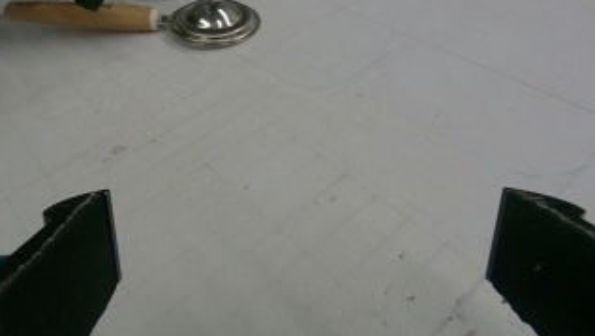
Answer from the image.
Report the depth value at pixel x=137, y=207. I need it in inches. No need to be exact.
8 inches
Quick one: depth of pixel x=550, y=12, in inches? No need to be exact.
13 inches
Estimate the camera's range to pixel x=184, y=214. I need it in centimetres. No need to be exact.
20 centimetres
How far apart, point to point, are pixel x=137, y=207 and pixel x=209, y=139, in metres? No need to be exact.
0.06 metres
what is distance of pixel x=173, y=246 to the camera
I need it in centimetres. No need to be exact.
19 centimetres
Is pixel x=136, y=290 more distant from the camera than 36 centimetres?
nope
